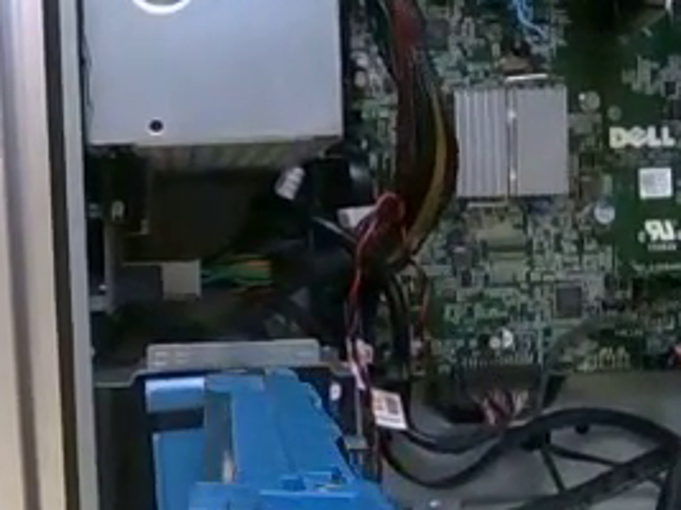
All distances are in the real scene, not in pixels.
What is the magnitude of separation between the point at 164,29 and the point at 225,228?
0.096 metres

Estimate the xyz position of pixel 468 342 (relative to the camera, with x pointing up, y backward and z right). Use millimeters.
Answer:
(-36, -416, 50)

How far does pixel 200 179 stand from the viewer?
1.061ft

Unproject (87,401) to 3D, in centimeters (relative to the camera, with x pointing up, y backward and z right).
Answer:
(-3.6, -24.3, -6.2)

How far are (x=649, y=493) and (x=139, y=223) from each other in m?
0.264

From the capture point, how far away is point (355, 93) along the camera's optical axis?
1.212 feet

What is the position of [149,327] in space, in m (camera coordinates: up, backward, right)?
(-0.021, -0.280, -0.054)

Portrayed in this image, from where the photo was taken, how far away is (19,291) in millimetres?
407

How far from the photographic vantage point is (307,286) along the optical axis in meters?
0.349

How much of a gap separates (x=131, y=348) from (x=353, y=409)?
99 millimetres

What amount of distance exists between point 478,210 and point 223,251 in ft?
0.406

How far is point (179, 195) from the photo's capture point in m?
0.318

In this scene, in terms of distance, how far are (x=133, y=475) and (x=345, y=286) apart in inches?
4.78

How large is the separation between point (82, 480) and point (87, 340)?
0.114ft

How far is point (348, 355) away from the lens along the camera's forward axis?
35.3 cm

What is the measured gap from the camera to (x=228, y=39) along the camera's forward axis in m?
0.252

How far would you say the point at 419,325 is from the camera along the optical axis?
16.23 inches

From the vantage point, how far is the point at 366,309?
0.360 metres
